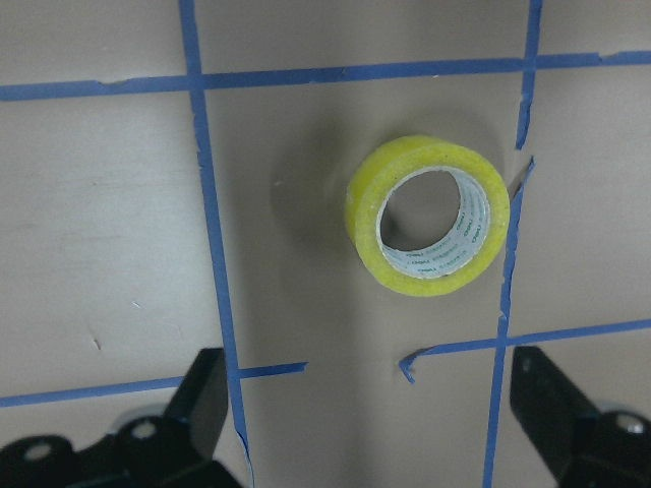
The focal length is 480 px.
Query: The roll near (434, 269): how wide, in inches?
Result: Around 4.6 in across.
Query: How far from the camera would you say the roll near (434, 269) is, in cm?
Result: About 35.0 cm from the camera.
